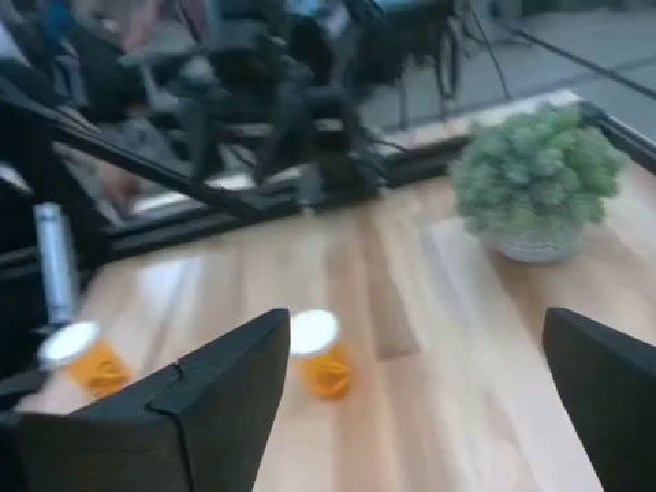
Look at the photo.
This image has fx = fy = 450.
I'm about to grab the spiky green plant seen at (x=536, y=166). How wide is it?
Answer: 0.147m or so.
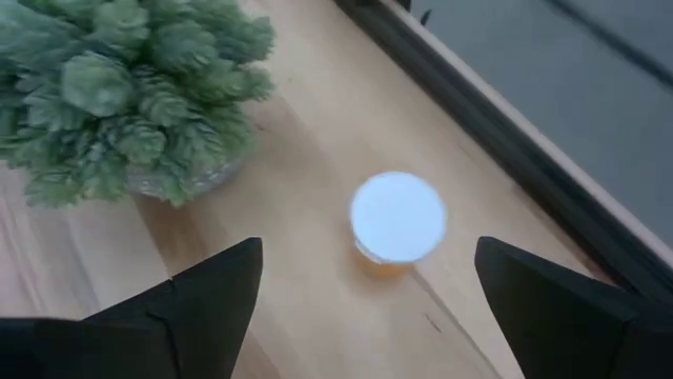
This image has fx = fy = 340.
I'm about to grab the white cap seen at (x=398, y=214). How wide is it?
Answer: 0.044m or so.
